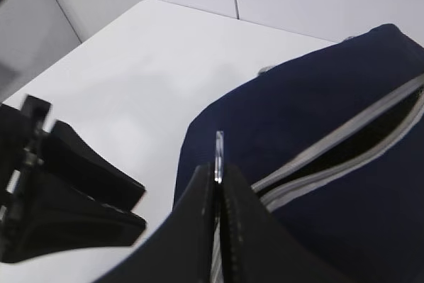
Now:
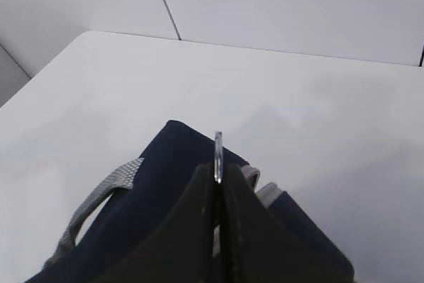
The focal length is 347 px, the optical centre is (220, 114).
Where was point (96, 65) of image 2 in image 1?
[156, 31]
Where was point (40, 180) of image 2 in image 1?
[98, 124]
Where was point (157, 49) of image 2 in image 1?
[216, 24]
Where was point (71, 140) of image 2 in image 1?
[129, 94]
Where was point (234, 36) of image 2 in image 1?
[293, 21]
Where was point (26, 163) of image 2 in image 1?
[86, 108]
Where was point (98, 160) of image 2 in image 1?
[154, 115]
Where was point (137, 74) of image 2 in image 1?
[195, 44]
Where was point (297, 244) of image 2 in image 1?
on the gripper
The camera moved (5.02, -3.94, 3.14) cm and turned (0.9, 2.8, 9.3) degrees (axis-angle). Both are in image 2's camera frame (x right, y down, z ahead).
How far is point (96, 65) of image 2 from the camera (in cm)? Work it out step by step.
In image 1: (156, 31)
Lens distortion: small
Corrected for the turn = (156, 31) rotated by (-0.9, -2.8, -9.3) degrees = (126, 49)
Parallax in x = 126 − 96 = 30 px
Pixels from centre = 126 − 220 = -94 px
Depth = (focal length × move right − pixels from centre × move ahead) ÷ parallax = (347 × 5.02 − (-94) × 3.14) ÷ 30 = (1741.94 − (-295.16)) ÷ 30 = 2037.1 ÷ 30 = 67.9 cm
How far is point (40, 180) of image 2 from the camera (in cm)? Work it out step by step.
In image 1: (98, 124)
Lens distortion: small
Corrected for the turn = (98, 124) rotated by (-0.9, -2.8, -9.3) degrees = (82, 151)
Parallax in x = 82 − 40 = 42 px
Pixels from centre = 82 − 220 = -138 px
Depth = (focal length × move right − pixels from centre × move ahead) ÷ parallax = (347 × 5.02 − (-138) × 3.14) ÷ 42 = (1741.94 − (-433.32)) ÷ 42 = 2175.26 ÷ 42 = 51.8 cm
